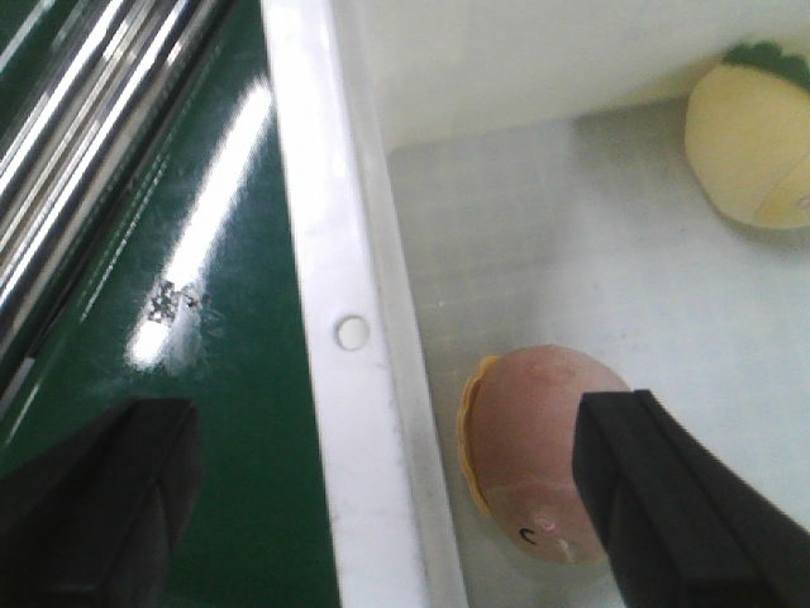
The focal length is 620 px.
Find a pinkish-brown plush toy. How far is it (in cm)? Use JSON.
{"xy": [532, 443], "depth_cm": 22.8}
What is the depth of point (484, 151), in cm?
35.5
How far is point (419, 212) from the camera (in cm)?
34.6
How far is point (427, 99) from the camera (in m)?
0.289
